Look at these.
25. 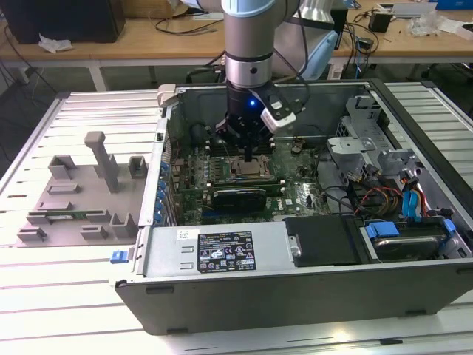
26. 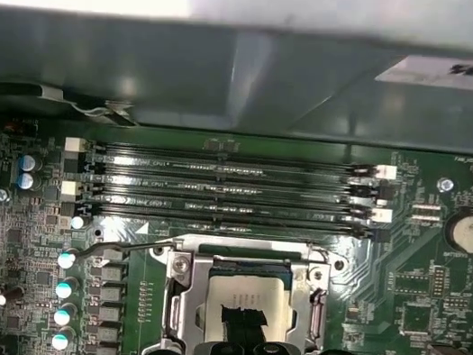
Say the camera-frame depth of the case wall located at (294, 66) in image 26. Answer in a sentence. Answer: The camera is 84 millimetres from the case wall located at (294, 66) in image 26.
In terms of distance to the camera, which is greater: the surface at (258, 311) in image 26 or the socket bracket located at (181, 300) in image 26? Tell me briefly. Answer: Farther: the socket bracket located at (181, 300) in image 26
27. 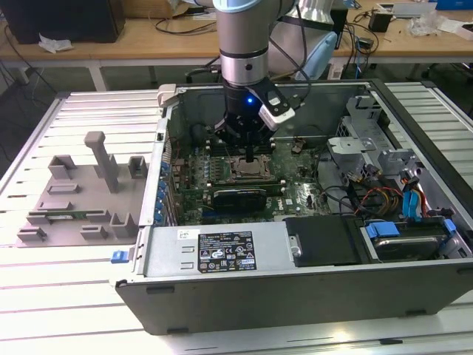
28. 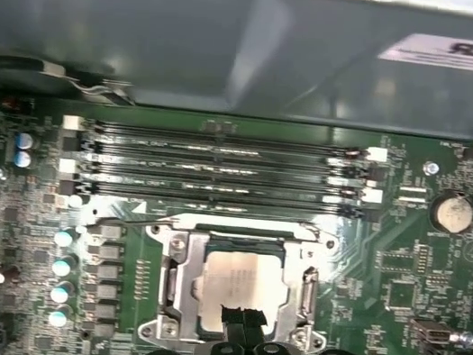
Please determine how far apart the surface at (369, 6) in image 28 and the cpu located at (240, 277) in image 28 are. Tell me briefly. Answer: My estimate is 146 millimetres.
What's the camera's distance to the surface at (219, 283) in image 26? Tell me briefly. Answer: Approximately 178 millimetres.
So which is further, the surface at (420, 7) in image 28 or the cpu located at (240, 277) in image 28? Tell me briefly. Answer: The cpu located at (240, 277) in image 28 lies farther out.
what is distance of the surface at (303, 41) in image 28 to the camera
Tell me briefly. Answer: 89 millimetres from the camera.
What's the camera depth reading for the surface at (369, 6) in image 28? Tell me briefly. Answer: 68 millimetres or so.
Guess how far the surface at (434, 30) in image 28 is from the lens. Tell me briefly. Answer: That's 74 millimetres.
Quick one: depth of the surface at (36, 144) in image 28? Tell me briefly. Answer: I'd estimate 177 millimetres.
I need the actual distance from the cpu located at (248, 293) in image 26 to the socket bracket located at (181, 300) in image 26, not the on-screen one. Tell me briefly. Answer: Around 34 millimetres, point to point.
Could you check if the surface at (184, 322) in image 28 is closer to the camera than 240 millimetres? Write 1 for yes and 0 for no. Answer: 1
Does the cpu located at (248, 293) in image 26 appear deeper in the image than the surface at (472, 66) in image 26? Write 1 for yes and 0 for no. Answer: 1
